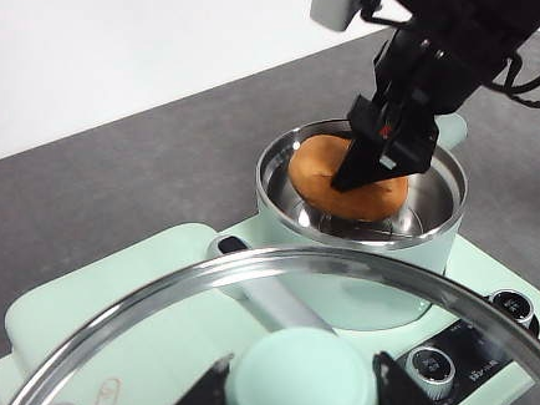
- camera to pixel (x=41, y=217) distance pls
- 0.60 m
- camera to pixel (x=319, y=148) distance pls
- 0.44 m
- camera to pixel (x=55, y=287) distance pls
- 0.41 m
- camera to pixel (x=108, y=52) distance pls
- 0.71 m
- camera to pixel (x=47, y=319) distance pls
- 0.39 m
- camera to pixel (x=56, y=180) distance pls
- 0.66 m
